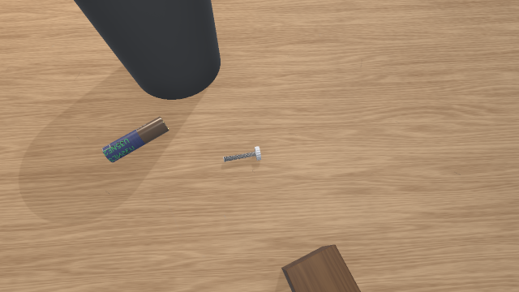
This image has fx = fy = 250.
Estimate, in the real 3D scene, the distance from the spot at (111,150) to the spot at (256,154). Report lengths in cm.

14.6

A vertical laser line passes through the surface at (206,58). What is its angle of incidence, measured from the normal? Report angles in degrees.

88

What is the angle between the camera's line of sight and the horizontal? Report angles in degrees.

66

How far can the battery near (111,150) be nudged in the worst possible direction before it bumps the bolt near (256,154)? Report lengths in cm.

6.9

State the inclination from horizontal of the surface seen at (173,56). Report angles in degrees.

89

